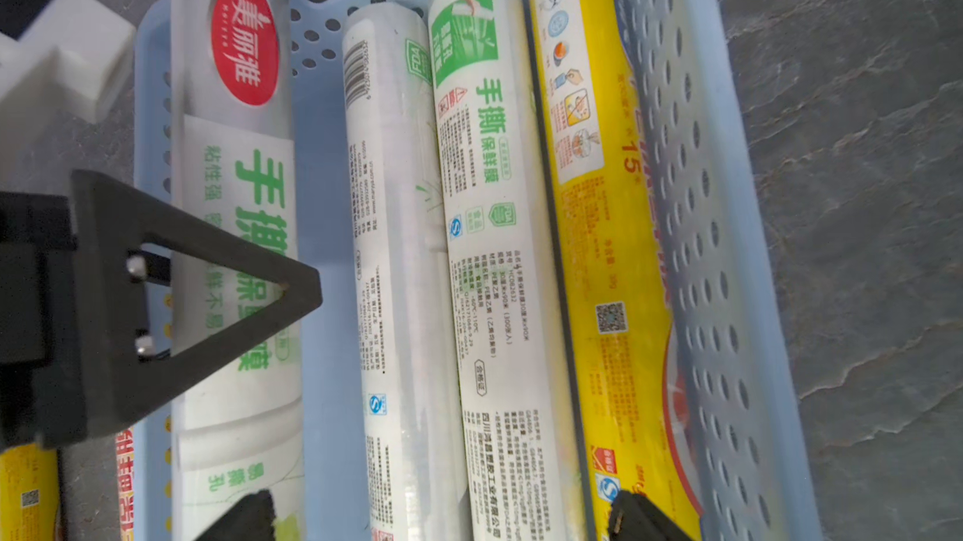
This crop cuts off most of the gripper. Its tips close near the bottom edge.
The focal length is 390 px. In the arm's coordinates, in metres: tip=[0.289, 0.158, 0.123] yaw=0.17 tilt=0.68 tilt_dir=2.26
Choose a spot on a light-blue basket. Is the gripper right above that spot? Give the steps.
Light-blue basket: at (725, 261)
Spot straight below the gripper: (500, 456)
Error right in the picture ≈ 0.070 m
Error up in the picture ≈ 0.062 m
Picture right, in the arm's axes = (cos(yaw), sin(yaw)) = (cos(0.17), sin(0.17)) = (0.986, 0.169)
Picture up, in the arm's axes = (-sin(yaw), cos(yaw)) = (-0.169, 0.986)
Move = error right · picture right + error up · picture up = 0.070 · (0.986, 0.169) + 0.062 · (-0.169, 0.986) = (0.059, 0.073) m
Target = tip + move = (0.289, 0.158) + (0.059, 0.073) = (0.348, 0.231) m
Length of the move = √(0.059² + 0.073²) = 0.094 m
Lined up (within 0.02 m)? 0.094 ≥ 0.02, so no
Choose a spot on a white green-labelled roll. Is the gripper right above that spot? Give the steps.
White green-labelled roll: at (239, 139)
Spot straight below the gripper: (500, 456)
Error right in the picture ≈ -0.085 m
Error up in the picture ≈ 0.112 m
Picture right, in the arm's axes = (cos(yaw), sin(yaw)) = (cos(0.17), sin(0.17)) = (0.986, 0.169)
Picture up, in the arm's axes = (-sin(yaw), cos(yaw)) = (-0.169, 0.986)
Move = error right · picture right + error up · picture up = -0.085 · (0.986, 0.169) + 0.112 · (-0.169, 0.986) = (-0.103, 0.096) m
Target = tip + move = (0.289, 0.158) + (-0.103, 0.096) = (0.186, 0.254) m
Length of the move = √((-0.103)² + 0.096²) = 0.141 m
Lined up (within 0.02 m)? 0.141 ≥ 0.02, so no
